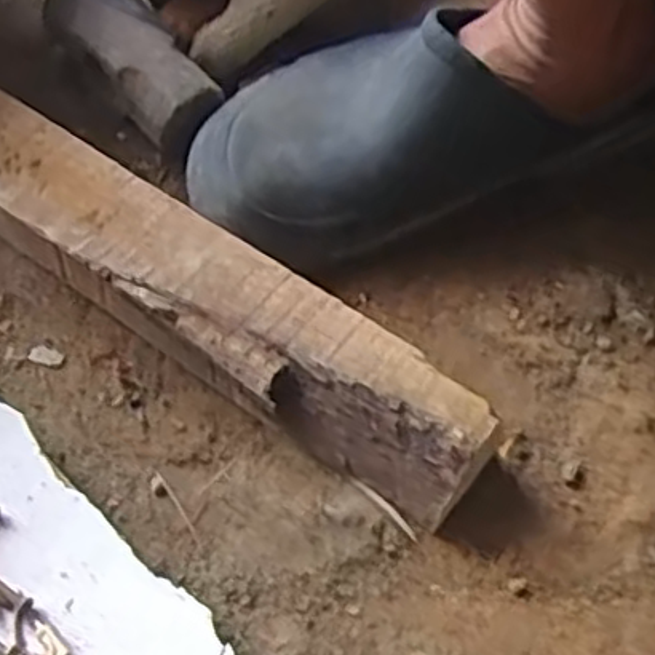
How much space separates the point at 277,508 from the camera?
1.331ft

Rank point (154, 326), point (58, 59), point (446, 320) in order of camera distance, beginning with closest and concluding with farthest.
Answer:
1. point (154, 326)
2. point (446, 320)
3. point (58, 59)

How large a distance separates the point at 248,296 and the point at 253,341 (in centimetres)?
2.4

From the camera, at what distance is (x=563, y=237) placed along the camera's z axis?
0.506 m

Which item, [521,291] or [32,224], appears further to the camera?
[521,291]

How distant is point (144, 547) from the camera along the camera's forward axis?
1.305 ft

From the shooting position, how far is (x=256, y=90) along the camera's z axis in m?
0.508

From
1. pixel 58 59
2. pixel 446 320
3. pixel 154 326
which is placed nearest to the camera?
pixel 154 326

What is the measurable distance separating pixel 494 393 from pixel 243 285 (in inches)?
4.95

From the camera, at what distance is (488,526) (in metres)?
0.413

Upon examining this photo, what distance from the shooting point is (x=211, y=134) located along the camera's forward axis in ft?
1.591

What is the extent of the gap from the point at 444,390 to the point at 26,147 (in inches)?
9.40

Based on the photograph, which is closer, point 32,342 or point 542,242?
point 32,342

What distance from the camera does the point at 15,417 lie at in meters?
0.404

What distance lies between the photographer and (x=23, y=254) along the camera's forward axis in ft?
1.560

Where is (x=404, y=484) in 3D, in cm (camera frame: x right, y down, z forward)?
(3.1, 6.4, 40.2)

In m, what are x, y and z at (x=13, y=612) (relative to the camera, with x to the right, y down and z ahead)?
(-0.119, 0.108, 0.360)

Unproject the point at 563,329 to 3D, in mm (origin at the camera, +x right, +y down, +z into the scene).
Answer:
(112, 1, 477)

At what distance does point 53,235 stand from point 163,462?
0.385 feet

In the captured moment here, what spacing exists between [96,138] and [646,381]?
30.8 centimetres

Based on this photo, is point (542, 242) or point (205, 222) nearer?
point (205, 222)

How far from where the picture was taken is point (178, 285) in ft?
1.410

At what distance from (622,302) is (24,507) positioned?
30.2 centimetres
